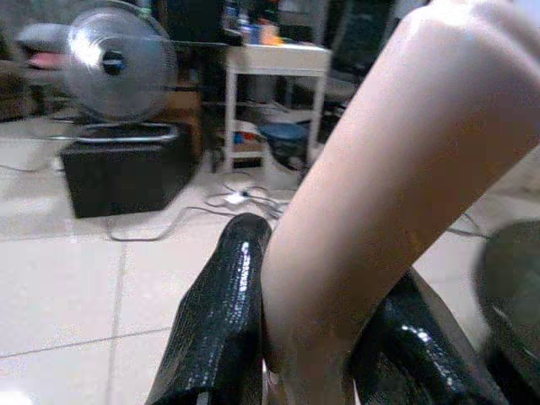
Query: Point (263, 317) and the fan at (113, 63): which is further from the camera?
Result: the fan at (113, 63)
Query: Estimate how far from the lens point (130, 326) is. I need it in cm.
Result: 93.0 centimeters
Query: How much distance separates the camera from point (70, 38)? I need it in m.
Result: 1.105 meters
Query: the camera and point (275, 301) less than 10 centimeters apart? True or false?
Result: true
